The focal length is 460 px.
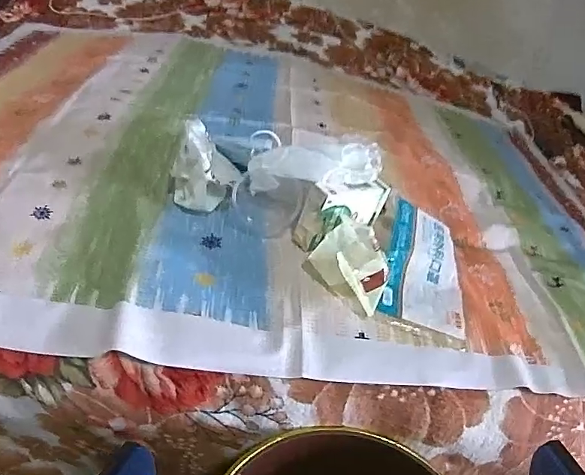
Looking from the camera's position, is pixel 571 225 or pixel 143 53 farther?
pixel 143 53

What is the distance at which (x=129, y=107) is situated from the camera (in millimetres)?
665

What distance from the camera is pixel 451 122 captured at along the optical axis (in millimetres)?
1038

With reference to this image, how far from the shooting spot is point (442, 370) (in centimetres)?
39.9

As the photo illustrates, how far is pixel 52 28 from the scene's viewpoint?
948mm

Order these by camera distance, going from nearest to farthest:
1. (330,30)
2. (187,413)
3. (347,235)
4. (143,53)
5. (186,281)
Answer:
(187,413) < (186,281) < (347,235) < (143,53) < (330,30)

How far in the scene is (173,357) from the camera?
13.92 inches

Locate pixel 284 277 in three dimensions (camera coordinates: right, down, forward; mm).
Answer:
(-7, 38, 447)

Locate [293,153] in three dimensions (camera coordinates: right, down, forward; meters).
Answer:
(0.000, -0.093, 0.503)

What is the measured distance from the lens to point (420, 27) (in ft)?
4.300

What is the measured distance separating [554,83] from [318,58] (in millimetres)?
851

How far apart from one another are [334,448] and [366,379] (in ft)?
0.256

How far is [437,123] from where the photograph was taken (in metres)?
0.992

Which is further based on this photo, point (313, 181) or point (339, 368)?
point (313, 181)

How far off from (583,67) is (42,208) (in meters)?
1.616

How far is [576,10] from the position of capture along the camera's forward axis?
1.181 metres

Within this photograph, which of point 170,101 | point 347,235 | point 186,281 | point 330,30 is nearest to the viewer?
point 186,281

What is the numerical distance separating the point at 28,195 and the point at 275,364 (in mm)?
331

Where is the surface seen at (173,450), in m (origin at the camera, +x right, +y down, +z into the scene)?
(-0.118, 0.198, 0.397)

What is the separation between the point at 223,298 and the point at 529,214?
0.603 metres

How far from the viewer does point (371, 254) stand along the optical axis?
1.408 ft

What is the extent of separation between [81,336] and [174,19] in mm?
1020

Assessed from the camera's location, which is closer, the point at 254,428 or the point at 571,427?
the point at 254,428
